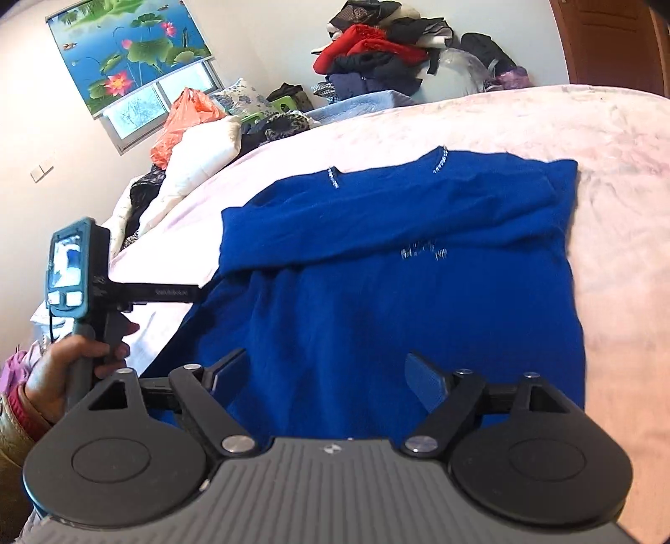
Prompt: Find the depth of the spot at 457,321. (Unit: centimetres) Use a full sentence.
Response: The depth of the spot at 457,321 is 18.2 cm.

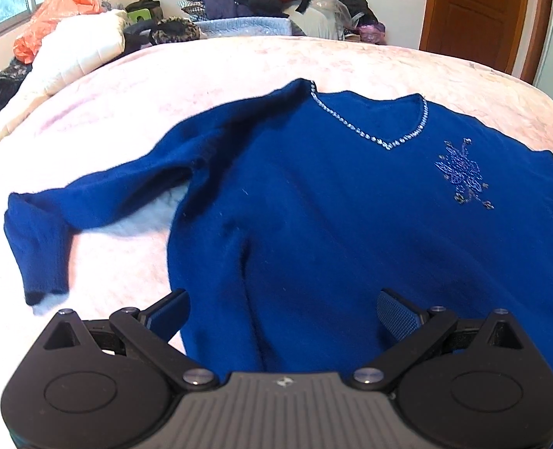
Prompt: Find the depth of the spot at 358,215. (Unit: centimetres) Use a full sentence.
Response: The depth of the spot at 358,215 is 22.2 cm.

